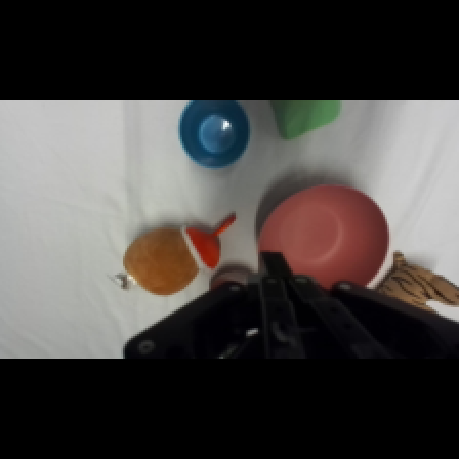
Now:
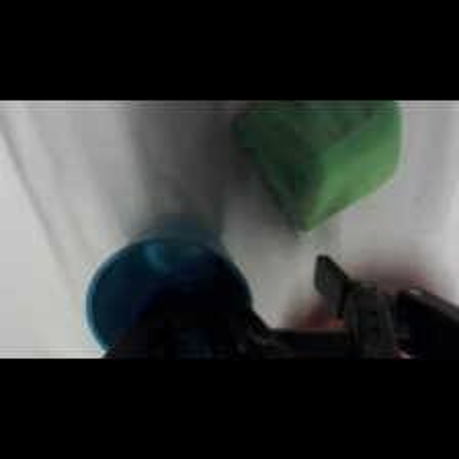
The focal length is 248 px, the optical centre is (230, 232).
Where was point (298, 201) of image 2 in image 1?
[284, 112]
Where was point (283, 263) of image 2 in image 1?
[271, 159]
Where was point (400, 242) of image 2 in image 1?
[339, 165]
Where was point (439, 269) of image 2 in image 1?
[360, 189]
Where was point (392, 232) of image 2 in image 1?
[336, 157]
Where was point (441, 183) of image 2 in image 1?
[368, 133]
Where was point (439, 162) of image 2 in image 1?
[368, 120]
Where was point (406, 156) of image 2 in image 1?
[350, 112]
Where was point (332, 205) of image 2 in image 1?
[302, 122]
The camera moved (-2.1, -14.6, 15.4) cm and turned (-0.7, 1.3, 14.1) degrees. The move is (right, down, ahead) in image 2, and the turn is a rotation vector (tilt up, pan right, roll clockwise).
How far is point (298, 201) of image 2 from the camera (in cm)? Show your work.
In image 1: (284, 112)
Lens distortion: small
With the camera's turn undone = (284, 112) rotated by (0.7, -1.3, -14.1) degrees = (247, 100)
Shift in y = 100 - 201 = -101 px
Pixels from centre = 100 - 232 = -132 px
Depth = (focal length * move down - pixels from centre * move ahead) / shift = (248 * (-14.6) - (-132) * 15.4) / (-101) = (-3620.8 - (-2032.8)) / (-101) = -1588 / (-101) = 15.7 cm
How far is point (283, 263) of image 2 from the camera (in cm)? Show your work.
In image 1: (271, 159)
Lens distortion: small
With the camera's turn undone = (271, 159) rotated by (0.7, -1.3, -14.1) degrees = (246, 149)
Shift in y = 149 - 263 = -114 px
Pixels from centre = 149 - 232 = -83 px
Depth = (focal length * move down - pixels from centre * move ahead) / shift = (248 * (-14.6) - (-83) * 15.4) / (-114) = (-3620.8 - (-1278.2)) / (-114) = -2342.6 / (-114) = 20.5 cm
